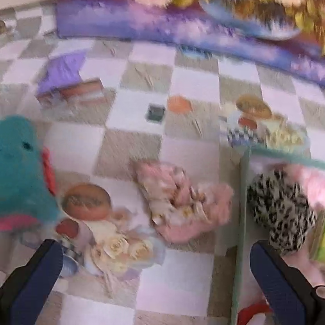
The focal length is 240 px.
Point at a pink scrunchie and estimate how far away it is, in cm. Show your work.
Position in the image: (183, 201)
Edges: (142, 193), (225, 223)
Span in the image = sqrt((225 - 142)^2 + (223 - 193)^2) = 88 px
Physical span ≈ 7.9 cm
Distance from the camera = focal length * physical span / span in the image = 240 * 7.9 / 88 = 21.5 cm
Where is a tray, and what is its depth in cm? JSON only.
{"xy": [241, 259], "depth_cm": 18.6}
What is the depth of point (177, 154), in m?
0.259
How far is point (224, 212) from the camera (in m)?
0.196
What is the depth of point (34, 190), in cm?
15.6
